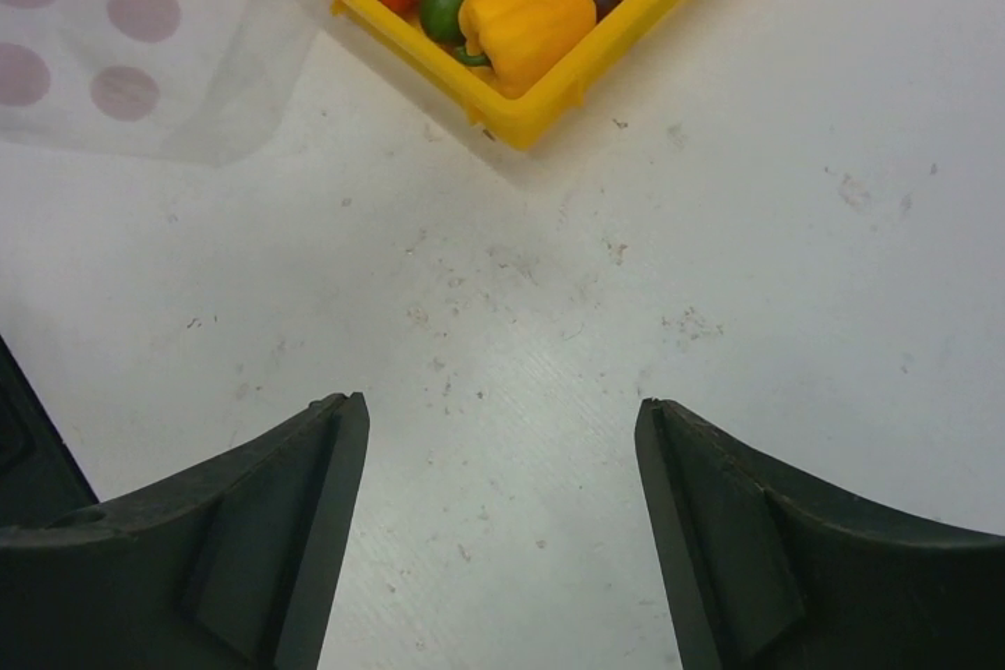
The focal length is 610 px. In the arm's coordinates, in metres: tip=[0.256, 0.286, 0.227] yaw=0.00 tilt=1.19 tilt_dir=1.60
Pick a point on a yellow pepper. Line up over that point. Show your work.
Yellow pepper: pixel (522, 34)
Going straight down, the gripper lands at: (536, 480)
Offset right in the picture ~ -0.001 m
Offset up in the picture ~ 0.260 m
Picture right, in the arm's axes = (cos(yaw), sin(yaw)) = (cos(0.00), sin(0.00)) = (1.000, 0.000)
Picture up, in the arm's axes = (-sin(yaw), cos(yaw)) = (0.000, 1.000)
Move = offset right * picture right + offset up * picture up = -0.001 * (1.000, 0.000) + 0.260 * (0.000, 1.000) = (-0.001, 0.260) m
New position = tip + move = (0.256, 0.286) + (-0.001, 0.260) = (0.255, 0.546) m
Length of the move = sqrt((-0.001)**2 + 0.260**2) = 0.260 m
Already lined up (within 0.02 m)? 0.260 >= 0.02, so no
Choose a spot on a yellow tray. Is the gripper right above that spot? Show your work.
Yellow tray: pixel (522, 117)
Going straight down, the gripper lands at: (536, 480)
Offset right in the picture ~ -0.002 m
Offset up in the picture ~ 0.206 m
Picture right, in the arm's axes = (cos(yaw), sin(yaw)) = (cos(0.00), sin(0.00)) = (1.000, 0.000)
Picture up, in the arm's axes = (-sin(yaw), cos(yaw)) = (0.000, 1.000)
Move = offset right * picture right + offset up * picture up = -0.002 * (1.000, 0.000) + 0.206 * (0.000, 1.000) = (-0.002, 0.206) m
New position = tip + move = (0.256, 0.286) + (-0.002, 0.206) = (0.254, 0.492) m
Length of the move = sqrt((-0.002)**2 + 0.206**2) = 0.206 m
Lined up (within 0.02 m)? 0.206 >= 0.02, so no
